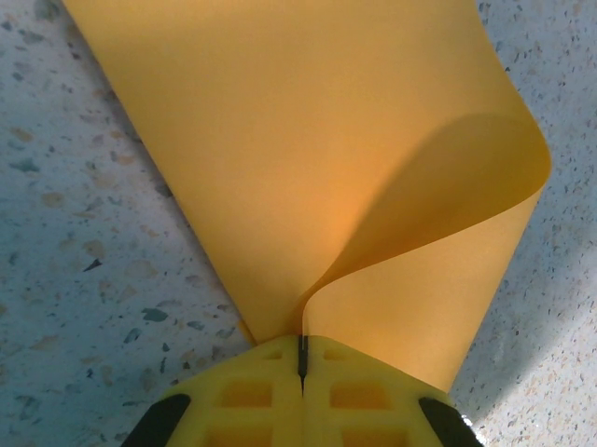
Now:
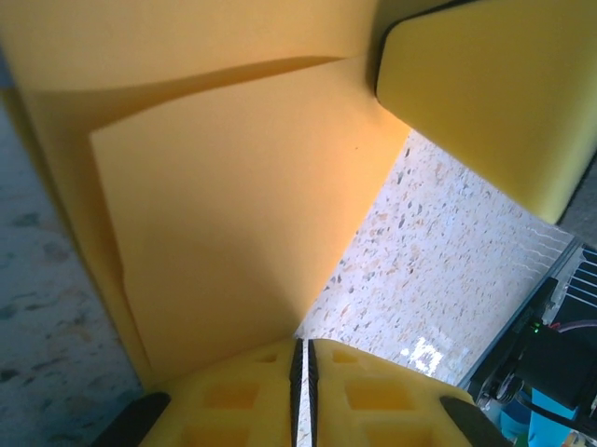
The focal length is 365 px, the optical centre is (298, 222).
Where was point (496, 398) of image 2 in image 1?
out of view
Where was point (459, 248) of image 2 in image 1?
[572, 298]
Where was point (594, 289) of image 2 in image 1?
out of view
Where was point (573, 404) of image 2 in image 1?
out of view
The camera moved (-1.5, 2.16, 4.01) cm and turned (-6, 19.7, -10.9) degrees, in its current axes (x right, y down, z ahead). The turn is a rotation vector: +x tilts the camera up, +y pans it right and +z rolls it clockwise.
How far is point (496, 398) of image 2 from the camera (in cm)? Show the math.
Match in image 1: out of view, so can't triangulate
Estimated depth ≈ 34.9 cm
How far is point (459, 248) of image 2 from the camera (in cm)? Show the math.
Match in image 1: (572, 298)
Lens distortion: small
Without the rotation = (572, 298) rotated by (6, -19.7, 10.9) degrees = (397, 281)
Shift in x = 397 − 459 = -62 px
Pixels from centre = 397 − 298 = 99 px
Depth = (focal length × move right − pixels from centre × move ahead) / shift = (365 × (-1.5) − 99 × 4.01) / (-62) = (-547.5 − 396.99) / (-62) = -944.49 / (-62) = 15.2 cm
